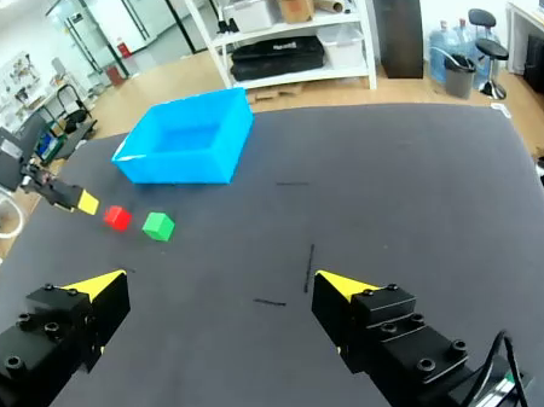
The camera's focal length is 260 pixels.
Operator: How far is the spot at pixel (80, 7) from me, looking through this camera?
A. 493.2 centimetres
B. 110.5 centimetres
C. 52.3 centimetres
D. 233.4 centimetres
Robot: D
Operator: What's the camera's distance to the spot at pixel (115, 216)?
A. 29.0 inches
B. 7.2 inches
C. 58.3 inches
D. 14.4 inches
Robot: D
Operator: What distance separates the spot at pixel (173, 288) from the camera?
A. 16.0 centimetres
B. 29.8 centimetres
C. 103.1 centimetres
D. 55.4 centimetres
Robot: B
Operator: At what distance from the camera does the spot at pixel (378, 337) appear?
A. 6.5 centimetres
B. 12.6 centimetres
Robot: A
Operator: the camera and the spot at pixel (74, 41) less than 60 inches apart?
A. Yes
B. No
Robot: B
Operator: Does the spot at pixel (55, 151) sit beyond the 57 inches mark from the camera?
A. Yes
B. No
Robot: A
